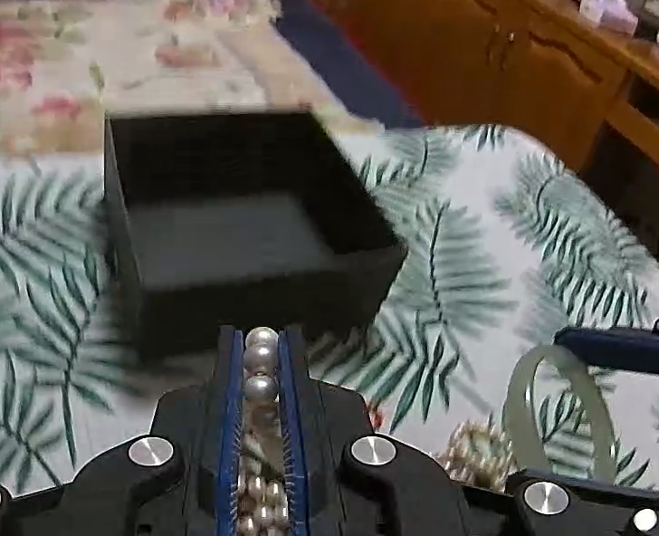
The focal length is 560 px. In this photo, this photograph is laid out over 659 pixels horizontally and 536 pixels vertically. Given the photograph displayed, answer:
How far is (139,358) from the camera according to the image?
24.7 centimetres

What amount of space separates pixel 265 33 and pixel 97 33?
410 mm

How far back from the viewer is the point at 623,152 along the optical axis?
138.9 cm

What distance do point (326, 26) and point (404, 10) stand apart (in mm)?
542

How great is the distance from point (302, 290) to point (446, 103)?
1.584 m

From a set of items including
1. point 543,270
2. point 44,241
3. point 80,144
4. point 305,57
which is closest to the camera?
point 44,241

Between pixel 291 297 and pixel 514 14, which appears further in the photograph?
pixel 514 14

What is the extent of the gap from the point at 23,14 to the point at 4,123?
483 millimetres

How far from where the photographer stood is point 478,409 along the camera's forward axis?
0.282 metres

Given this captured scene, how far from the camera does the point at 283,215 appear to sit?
1.143 ft

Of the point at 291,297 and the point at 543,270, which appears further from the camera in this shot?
the point at 543,270

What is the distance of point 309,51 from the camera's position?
1232mm

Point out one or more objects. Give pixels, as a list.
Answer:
- white pearl necklace [260, 390]
- bangle [516, 390]

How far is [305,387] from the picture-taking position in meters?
0.101

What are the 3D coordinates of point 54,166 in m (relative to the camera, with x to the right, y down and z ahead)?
(-0.173, -0.062, 0.318)

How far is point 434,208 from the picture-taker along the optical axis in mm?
396

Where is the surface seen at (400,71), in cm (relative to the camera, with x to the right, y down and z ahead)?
(25.7, -66.7, 183.3)

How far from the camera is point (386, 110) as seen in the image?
1102mm
